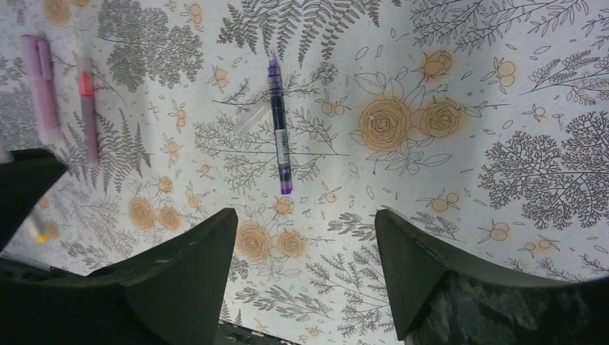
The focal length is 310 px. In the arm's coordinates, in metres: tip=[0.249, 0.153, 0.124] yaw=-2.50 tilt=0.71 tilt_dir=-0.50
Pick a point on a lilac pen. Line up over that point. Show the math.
Lilac pen: pixel (276, 90)
Spot straight below the gripper: (357, 165)
Offset right in the picture ≈ -0.068 m
Offset up in the picture ≈ 0.062 m
Picture right, in the arm's axes = (cos(yaw), sin(yaw)) = (cos(-2.50), sin(-2.50)) = (-0.801, -0.598)
Picture up, in the arm's axes = (-sin(yaw), cos(yaw)) = (0.598, -0.801)
Move = offset right * picture right + offset up * picture up = -0.068 * (-0.801, -0.598) + 0.062 * (0.598, -0.801) = (0.092, -0.009) m
Goal = tip + move = (0.249, 0.153) + (0.092, -0.009) = (0.341, 0.144) m
Distance to move = sqrt(0.092^2 + (-0.009)^2) = 0.092 m
Already lined up (within 0.02 m)? 0.092 >= 0.02, so no
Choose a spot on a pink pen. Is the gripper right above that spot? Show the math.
Pink pen: pixel (34, 46)
Spot straight below the gripper: (357, 165)
Offset right in the picture ≈ -0.348 m
Offset up in the picture ≈ 0.113 m
Picture right, in the arm's axes = (cos(yaw), sin(yaw)) = (cos(-2.50), sin(-2.50)) = (-0.801, -0.598)
Picture up, in the arm's axes = (-sin(yaw), cos(yaw)) = (0.598, -0.801)
Move = offset right * picture right + offset up * picture up = -0.348 * (-0.801, -0.598) + 0.113 * (0.598, -0.801) = (0.346, 0.118) m
Goal = tip + move = (0.249, 0.153) + (0.346, 0.118) = (0.595, 0.271) m
Distance to move = sqrt(0.346^2 + 0.118^2) = 0.366 m
Lined up (within 0.02 m)? 0.366 >= 0.02, so no
